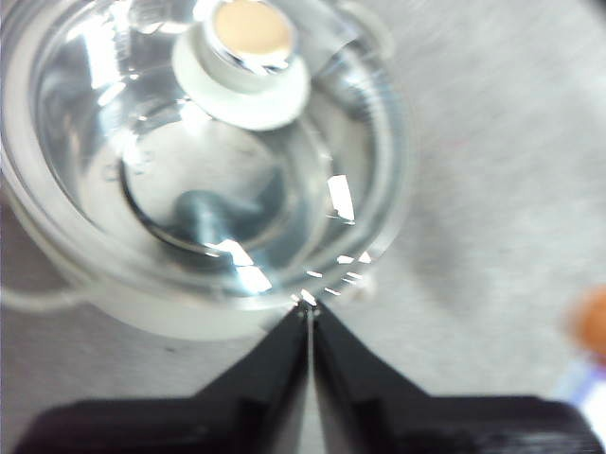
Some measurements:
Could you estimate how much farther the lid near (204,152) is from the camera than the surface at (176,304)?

14.8 cm

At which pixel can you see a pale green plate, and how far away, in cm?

The camera can't see the pale green plate from here.

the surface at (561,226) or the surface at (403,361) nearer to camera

the surface at (403,361)

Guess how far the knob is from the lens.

19.9 cm

